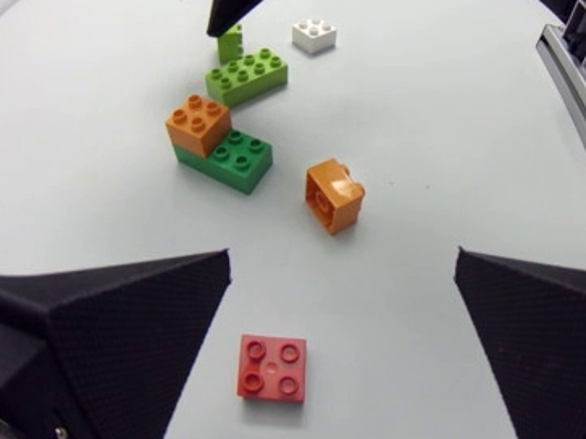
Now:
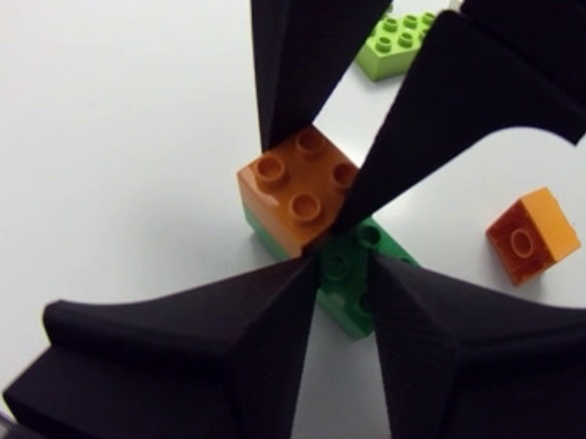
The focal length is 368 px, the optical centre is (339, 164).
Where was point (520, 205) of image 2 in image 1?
[309, 175]
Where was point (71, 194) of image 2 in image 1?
[39, 225]
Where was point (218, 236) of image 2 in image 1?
[128, 231]
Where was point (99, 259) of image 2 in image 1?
[60, 260]
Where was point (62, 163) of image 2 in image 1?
[30, 207]
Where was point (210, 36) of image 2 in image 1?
[115, 102]
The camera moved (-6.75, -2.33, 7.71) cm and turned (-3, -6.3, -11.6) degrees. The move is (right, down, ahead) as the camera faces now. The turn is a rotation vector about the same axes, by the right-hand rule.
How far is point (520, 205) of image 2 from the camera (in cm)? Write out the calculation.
Match in image 1: (309, 175)
Lens distortion: too large to triangulate
Depth ≈ 13.6 cm
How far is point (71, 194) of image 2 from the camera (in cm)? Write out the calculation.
Match in image 1: (39, 225)
Lens distortion: too large to triangulate
Depth ≈ 14.0 cm
